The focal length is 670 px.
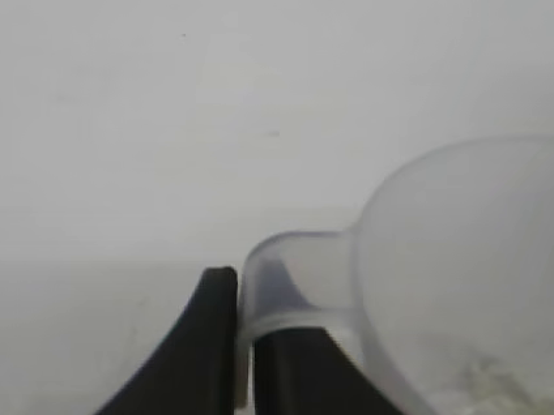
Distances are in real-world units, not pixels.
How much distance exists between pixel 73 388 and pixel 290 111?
0.422ft

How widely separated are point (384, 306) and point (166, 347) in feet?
0.38

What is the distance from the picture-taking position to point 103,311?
18.7 cm

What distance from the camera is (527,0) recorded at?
1.053 feet

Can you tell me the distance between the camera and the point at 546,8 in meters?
0.32

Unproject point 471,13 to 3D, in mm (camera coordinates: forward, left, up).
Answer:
(310, -89, 89)

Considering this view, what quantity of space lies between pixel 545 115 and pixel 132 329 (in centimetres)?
17.3

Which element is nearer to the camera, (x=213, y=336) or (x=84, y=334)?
(x=213, y=336)

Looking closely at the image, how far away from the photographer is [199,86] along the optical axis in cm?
26.0

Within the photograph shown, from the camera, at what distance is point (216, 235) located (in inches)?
8.18

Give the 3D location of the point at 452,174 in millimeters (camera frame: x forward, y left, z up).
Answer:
(234, -60, 12)

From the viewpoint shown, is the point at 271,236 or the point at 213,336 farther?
the point at 271,236

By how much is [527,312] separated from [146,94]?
0.499ft

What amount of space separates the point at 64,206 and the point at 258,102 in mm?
84

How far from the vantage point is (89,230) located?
0.678 feet

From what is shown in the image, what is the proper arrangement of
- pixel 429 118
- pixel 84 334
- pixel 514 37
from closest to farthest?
pixel 84 334 < pixel 429 118 < pixel 514 37

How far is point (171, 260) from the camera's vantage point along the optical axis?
20.0 centimetres

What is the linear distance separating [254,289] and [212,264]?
0.09 metres

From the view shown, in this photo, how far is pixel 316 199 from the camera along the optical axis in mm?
221

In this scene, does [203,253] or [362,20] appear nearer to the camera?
[203,253]

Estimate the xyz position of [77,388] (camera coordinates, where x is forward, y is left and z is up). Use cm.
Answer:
(17.1, 5.0, -4.5)

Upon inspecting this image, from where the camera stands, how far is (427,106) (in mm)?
259

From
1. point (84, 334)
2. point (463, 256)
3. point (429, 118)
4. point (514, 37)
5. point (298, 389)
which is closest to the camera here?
point (298, 389)
